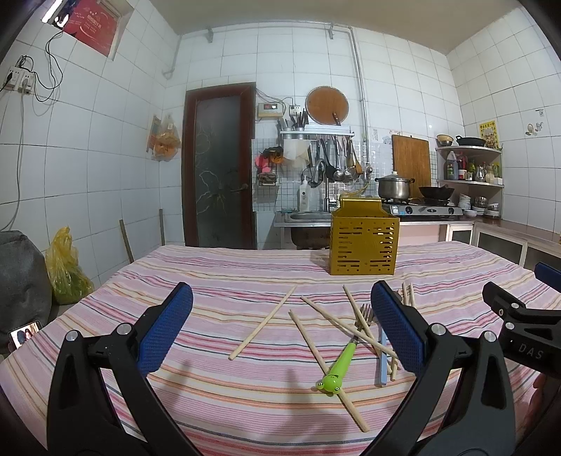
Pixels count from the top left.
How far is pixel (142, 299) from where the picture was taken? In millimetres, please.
302 millimetres

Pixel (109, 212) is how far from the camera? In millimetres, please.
1085 millimetres

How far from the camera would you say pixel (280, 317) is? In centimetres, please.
29.8 centimetres

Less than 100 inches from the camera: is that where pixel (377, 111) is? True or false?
true

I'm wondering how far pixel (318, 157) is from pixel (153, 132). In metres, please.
1.415 metres

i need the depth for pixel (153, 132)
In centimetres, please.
151.7 centimetres

